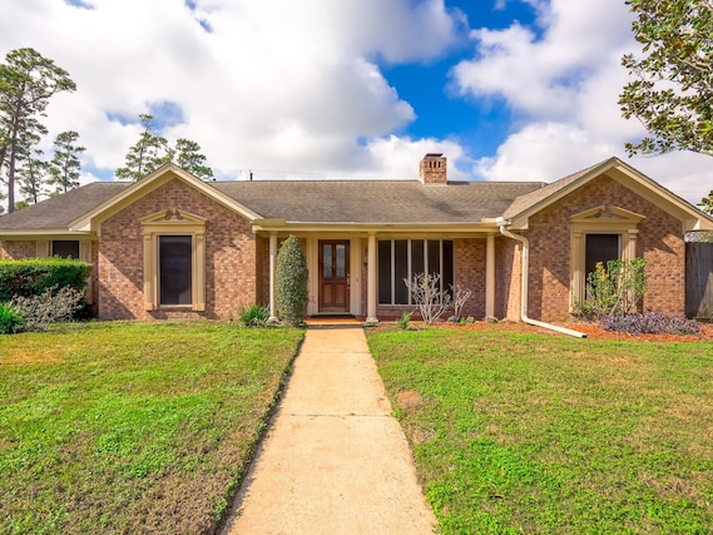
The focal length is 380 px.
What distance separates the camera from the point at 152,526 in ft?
8.22

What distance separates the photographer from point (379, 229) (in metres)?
10.5

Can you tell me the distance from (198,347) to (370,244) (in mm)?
5315

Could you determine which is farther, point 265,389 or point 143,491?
point 265,389

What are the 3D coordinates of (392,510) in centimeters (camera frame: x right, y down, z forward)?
(27, 185, 292)

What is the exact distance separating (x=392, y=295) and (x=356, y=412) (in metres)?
7.02

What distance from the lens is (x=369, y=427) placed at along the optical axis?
4284mm

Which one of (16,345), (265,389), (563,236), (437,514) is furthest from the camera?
(563,236)

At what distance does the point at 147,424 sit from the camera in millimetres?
3943

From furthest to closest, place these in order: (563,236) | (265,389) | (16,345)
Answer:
(563,236) → (16,345) → (265,389)

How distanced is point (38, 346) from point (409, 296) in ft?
29.3

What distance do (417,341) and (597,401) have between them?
3.47 m

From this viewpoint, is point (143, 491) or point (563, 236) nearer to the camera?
point (143, 491)

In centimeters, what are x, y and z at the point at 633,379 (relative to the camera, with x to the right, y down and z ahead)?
(401, 162, 573)

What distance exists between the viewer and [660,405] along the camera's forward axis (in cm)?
475

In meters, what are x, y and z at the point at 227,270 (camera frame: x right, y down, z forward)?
(-3.54, 0.07, 10.31)

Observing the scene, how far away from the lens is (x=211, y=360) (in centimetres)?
639

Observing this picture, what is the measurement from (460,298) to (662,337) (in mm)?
4508

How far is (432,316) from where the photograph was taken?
35.2ft

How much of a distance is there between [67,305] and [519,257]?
39.3 ft

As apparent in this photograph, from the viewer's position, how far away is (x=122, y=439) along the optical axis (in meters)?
3.62

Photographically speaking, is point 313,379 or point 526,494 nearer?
point 526,494

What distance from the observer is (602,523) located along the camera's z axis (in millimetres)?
2662
